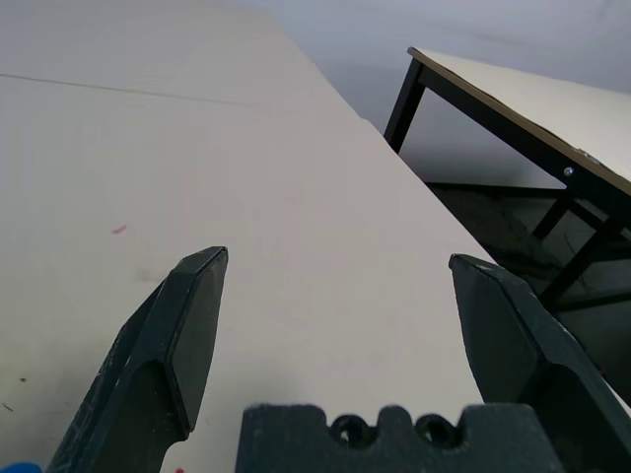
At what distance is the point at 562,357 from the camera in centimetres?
7.7

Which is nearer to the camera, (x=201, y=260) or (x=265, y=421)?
(x=265, y=421)

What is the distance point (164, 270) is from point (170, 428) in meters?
0.126

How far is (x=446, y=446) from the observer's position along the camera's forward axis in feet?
0.200

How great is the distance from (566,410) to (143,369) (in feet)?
0.268

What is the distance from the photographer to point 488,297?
0.324 feet

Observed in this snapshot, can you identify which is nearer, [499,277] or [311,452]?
[311,452]

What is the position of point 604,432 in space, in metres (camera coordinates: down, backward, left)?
(0.034, -0.066, -0.051)

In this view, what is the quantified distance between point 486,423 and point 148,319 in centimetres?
6.6

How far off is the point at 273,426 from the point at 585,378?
0.059 m

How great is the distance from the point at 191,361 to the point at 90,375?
0.292ft

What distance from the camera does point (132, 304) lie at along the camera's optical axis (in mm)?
177

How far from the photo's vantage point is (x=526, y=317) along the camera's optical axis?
0.281ft

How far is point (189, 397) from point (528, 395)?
0.239 ft

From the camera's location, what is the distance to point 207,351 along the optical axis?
9.9cm

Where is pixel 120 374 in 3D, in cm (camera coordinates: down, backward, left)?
(2.5, -6.9, 3.4)

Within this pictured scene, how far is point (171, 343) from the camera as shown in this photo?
0.251ft

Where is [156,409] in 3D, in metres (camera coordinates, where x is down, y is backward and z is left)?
(0.034, -0.076, 0.030)

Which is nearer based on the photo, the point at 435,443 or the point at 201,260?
the point at 435,443

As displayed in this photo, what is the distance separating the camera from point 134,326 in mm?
80

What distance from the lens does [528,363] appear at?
0.080 m
